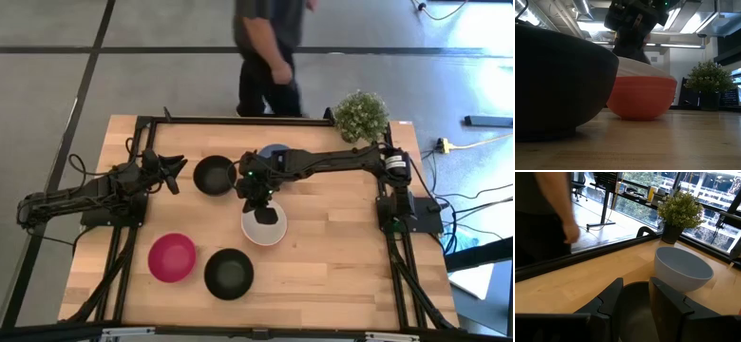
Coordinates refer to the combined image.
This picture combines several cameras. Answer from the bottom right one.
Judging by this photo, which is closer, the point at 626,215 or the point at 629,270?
the point at 629,270

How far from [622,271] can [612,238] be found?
2.35 metres

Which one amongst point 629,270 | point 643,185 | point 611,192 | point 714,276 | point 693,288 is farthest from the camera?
point 643,185

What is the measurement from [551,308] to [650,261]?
0.33 metres

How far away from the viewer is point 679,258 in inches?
18.45

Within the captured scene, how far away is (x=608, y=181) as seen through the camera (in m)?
2.35

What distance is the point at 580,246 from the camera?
2.18 m

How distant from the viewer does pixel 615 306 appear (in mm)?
66

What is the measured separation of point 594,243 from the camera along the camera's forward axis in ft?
7.83

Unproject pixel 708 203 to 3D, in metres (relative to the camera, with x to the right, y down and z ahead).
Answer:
(1.477, -0.976, 2.859)

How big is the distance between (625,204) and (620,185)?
1285 millimetres

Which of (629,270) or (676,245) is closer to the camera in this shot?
(629,270)

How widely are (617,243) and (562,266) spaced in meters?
0.22

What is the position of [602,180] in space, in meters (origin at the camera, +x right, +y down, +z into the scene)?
(-0.401, -1.203, 2.398)

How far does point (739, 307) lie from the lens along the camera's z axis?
41.5 cm

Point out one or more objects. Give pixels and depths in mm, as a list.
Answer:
- light blue bowl (681, 268): 469 mm

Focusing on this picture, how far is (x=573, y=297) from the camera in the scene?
0.976ft

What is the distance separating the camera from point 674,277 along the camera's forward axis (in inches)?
13.71
